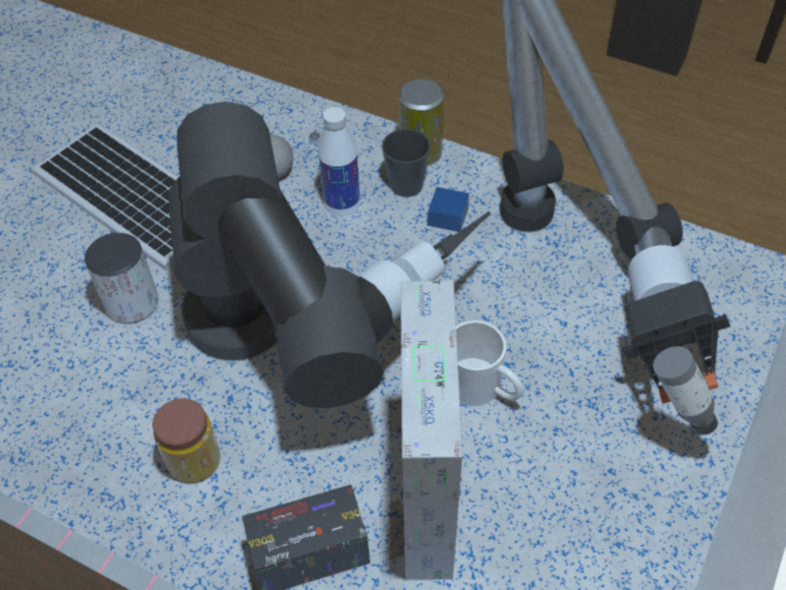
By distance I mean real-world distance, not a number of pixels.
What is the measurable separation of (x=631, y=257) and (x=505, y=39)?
0.33 m

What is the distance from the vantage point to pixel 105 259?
1.25 meters

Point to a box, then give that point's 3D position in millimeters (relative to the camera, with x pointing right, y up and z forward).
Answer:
(429, 429), at (33, -122, 884)

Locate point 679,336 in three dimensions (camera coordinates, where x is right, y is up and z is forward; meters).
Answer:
(0.340, -0.049, 1.155)

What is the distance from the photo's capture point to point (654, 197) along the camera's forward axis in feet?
7.64

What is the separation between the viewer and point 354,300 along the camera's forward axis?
107.7 cm

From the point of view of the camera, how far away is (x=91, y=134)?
1.53 meters

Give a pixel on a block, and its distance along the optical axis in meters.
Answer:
(448,208), 1.397 meters

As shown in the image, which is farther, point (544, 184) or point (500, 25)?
point (500, 25)

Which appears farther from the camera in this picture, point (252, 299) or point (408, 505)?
point (252, 299)

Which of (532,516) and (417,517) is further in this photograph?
(532,516)

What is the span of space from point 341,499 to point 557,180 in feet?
1.81

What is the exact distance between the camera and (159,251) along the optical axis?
1.38 metres

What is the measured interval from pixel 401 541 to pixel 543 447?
21.3 cm

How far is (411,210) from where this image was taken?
1.44m

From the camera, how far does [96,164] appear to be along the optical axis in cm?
148.7

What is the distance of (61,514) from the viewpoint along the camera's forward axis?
115.9 cm

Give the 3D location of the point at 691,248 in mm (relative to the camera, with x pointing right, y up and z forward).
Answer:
(424, 66, 1386)

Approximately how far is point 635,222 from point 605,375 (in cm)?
20.2
